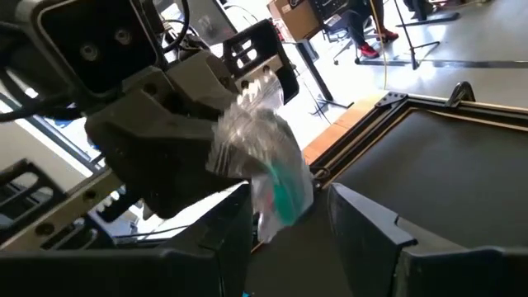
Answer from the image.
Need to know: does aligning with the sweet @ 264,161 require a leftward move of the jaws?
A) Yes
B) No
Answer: A
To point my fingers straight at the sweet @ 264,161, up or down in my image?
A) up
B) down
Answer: A
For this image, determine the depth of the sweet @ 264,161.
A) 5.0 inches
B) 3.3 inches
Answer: B
